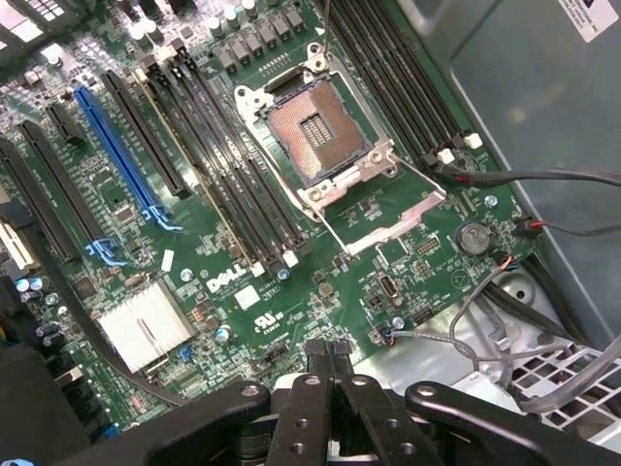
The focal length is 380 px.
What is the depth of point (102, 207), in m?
0.247
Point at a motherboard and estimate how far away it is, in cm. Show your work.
Pixel: (216, 164)
Edges: (24, 302), (433, 66)
Size in pixels = √((433 − 24)² + (302 − 66)²) = 472 px
Actual size ≈ 30.5 cm
Distance = focal length × actual size / size in pixels = 380 × 30.5 / 472 = 24.6 cm
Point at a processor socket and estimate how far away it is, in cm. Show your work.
Pixel: (322, 140)
Edges: (293, 93), (341, 169)
Size in pixels = √((341 − 293)² + (169 − 93)²) = 90 px
Actual size ≈ 5.8 cm
Distance = focal length × actual size / size in pixels = 380 × 5.8 / 90 = 24.5 cm
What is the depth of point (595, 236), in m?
0.211
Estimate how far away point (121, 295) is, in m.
0.247
